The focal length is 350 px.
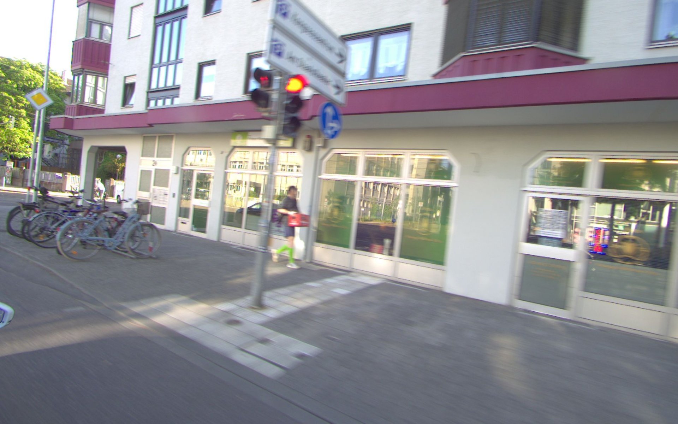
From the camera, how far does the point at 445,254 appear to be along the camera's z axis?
7.42 m

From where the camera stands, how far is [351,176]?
8670 mm

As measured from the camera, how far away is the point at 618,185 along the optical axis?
594cm

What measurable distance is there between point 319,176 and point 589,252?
5.98 metres

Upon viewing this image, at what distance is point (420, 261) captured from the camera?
7670 millimetres

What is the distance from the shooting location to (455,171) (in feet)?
24.0

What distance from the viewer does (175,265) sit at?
6.95 meters

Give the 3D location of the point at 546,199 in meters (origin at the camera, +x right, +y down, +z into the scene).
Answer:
(3.85, -0.40, 6.51)

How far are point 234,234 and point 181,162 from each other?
363cm

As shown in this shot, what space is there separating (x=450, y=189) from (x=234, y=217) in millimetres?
9948

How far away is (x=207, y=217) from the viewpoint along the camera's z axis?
44.4ft

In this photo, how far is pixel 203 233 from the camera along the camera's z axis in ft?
38.0

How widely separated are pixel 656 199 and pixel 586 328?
2.32 metres

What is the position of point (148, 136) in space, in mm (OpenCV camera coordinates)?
(-7379, -3134, 13398)

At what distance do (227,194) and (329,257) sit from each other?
4415mm

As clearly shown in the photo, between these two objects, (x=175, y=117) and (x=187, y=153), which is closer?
(x=175, y=117)

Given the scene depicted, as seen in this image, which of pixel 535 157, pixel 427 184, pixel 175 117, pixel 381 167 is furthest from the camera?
pixel 175 117

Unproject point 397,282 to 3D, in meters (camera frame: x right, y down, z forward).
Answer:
(1.28, 1.31, 7.77)

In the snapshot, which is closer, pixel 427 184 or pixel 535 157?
pixel 535 157

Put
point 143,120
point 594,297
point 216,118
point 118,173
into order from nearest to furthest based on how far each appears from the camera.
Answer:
point 594,297
point 216,118
point 143,120
point 118,173

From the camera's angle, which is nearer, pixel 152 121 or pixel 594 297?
pixel 594 297

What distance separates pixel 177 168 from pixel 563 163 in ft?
37.5

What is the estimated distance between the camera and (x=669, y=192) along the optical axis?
5.60m
